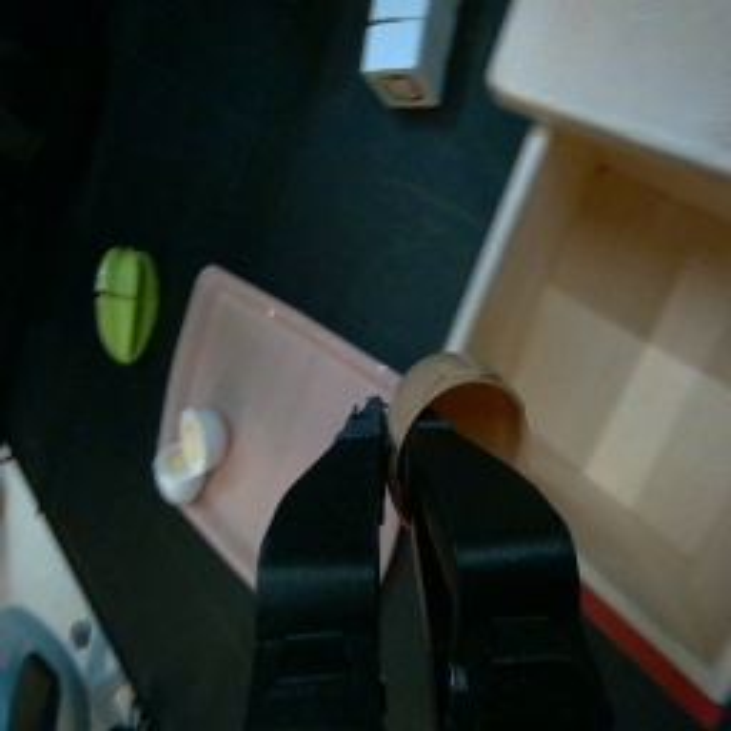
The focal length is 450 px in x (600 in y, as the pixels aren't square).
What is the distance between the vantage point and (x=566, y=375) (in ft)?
0.834

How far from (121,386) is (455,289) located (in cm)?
41.5

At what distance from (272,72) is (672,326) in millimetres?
340

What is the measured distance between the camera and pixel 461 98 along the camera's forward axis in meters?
0.285

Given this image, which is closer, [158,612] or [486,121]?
[486,121]

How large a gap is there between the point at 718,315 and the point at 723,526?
76 mm

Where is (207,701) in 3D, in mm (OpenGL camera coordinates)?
(-140, -223, -395)

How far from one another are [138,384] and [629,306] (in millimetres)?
467

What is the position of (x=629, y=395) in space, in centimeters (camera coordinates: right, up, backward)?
(14.0, -1.1, -23.6)

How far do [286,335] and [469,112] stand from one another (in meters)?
0.182

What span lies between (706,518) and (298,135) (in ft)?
1.093

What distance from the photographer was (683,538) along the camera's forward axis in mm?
218

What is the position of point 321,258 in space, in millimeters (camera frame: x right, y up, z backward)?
(-33, 62, -344)

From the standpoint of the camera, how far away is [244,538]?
38.0cm

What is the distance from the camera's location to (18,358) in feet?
2.318

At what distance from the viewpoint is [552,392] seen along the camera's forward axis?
25.8 centimetres

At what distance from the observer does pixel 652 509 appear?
22.6 cm

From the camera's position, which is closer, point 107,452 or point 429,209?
point 429,209

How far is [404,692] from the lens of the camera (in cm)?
30.5

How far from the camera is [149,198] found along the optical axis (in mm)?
501

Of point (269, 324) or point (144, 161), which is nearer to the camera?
point (269, 324)
